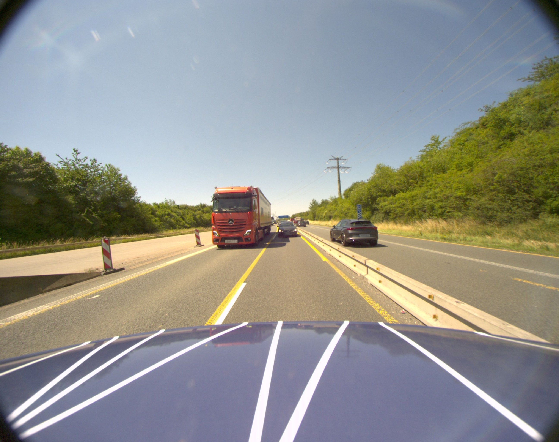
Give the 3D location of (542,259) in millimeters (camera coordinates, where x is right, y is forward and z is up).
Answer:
(9458, 7089, -1294)

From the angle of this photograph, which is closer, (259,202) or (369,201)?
(259,202)

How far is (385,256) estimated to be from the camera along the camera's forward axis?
27.6 feet

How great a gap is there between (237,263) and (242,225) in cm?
363

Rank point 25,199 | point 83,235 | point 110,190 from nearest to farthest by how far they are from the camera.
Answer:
1. point 25,199
2. point 83,235
3. point 110,190

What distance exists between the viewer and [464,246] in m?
10.2

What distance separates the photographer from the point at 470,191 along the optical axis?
1388 cm

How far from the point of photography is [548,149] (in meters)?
9.72

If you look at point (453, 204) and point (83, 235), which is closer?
point (453, 204)

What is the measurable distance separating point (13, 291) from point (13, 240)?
2877 centimetres

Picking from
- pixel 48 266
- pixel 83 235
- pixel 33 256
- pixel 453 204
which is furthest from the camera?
pixel 83 235

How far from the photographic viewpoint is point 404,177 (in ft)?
74.2

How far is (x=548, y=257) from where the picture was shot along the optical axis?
23.3 feet

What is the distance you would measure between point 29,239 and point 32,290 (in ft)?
93.8

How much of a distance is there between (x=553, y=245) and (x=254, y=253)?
1276 cm

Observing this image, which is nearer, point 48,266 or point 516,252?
point 516,252

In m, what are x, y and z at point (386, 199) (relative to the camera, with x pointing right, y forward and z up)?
(13.87, 25.73, 3.03)

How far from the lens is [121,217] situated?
3567 cm

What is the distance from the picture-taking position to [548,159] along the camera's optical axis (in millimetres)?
9759

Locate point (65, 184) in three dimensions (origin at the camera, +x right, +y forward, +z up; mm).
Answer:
(-34909, 31810, 6253)

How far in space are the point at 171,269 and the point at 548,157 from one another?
61.1 feet

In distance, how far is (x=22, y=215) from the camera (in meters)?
22.8

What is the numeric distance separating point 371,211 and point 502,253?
22.6m
